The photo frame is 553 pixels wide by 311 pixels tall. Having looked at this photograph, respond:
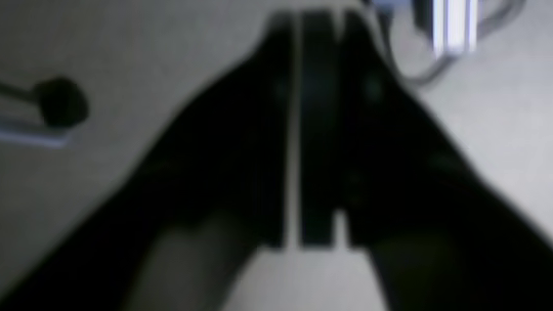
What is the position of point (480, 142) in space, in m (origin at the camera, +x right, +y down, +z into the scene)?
(0.334, -0.021, 0.889)

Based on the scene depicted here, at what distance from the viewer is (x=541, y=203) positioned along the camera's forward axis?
94.9cm

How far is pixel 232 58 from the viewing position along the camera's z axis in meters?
0.863

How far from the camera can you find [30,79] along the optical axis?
0.904 metres

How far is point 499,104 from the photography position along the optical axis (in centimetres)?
84.8

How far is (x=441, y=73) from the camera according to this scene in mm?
829

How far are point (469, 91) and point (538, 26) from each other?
0.139m

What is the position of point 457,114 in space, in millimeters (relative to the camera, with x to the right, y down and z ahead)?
(288, -66, 864)

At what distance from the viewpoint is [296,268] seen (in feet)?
3.477

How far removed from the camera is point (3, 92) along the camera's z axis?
35.59 inches

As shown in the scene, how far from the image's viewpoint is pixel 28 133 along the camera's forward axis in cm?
90.1

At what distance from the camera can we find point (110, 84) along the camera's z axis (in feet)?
2.957

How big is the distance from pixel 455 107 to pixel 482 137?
7.4 cm

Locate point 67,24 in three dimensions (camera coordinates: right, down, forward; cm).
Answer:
(-31.4, -20.0, 84.6)

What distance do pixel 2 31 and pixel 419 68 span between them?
2.084 ft
